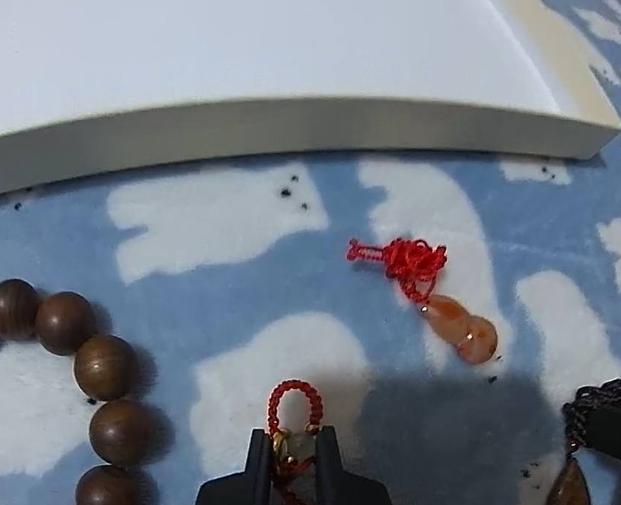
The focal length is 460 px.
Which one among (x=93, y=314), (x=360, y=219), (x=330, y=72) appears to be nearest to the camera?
(x=93, y=314)

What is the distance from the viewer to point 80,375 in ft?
0.376

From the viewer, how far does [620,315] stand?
0.187 meters

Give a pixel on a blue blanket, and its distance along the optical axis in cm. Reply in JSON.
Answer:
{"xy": [217, 214], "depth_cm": 15.9}

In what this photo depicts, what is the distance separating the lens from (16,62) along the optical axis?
0.169 m

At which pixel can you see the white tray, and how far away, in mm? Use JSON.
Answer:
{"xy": [247, 132], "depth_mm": 154}

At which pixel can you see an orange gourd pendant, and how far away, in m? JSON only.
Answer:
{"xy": [465, 333], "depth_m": 0.156}

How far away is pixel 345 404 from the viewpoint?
5.51 inches

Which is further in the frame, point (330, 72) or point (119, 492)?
point (330, 72)

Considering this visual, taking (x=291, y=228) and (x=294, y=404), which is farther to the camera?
(x=291, y=228)

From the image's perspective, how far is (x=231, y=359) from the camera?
139mm

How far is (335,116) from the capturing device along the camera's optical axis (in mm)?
157

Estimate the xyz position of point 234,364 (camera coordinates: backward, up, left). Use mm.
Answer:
(-138, -35, 24)

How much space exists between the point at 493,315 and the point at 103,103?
6.98 inches

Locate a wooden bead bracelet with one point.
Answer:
[21,429]

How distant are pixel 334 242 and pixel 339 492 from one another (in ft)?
0.318

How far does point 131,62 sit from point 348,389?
0.162 metres

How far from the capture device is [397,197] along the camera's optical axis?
0.588ft

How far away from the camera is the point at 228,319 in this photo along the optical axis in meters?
0.144

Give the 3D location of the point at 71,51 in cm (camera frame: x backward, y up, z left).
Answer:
(-17.6, 9.8, 10.7)

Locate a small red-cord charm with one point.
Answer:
(289, 443)

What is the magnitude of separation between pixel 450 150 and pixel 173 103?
12.3 cm
